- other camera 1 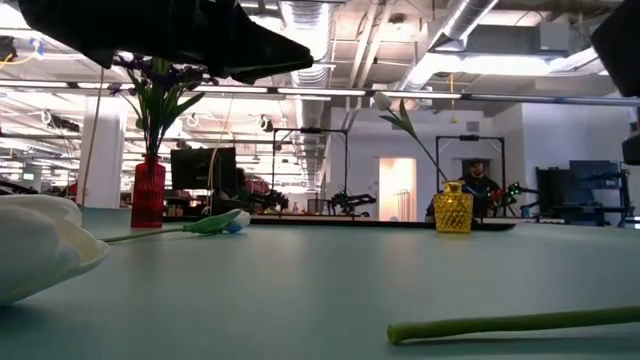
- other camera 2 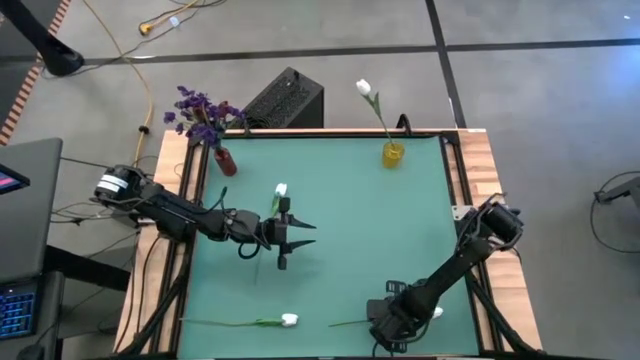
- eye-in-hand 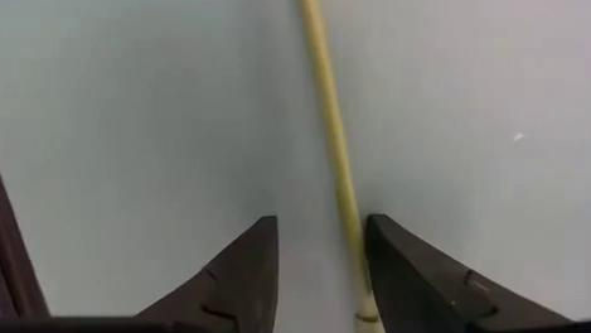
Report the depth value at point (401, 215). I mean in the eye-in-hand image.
Approx. 10.8 centimetres.
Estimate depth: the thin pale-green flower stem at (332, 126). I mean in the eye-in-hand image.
Approx. 10.0 centimetres.
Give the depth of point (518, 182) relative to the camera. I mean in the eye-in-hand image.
Approx. 10.1 centimetres.
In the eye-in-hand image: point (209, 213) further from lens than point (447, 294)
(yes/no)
Yes.
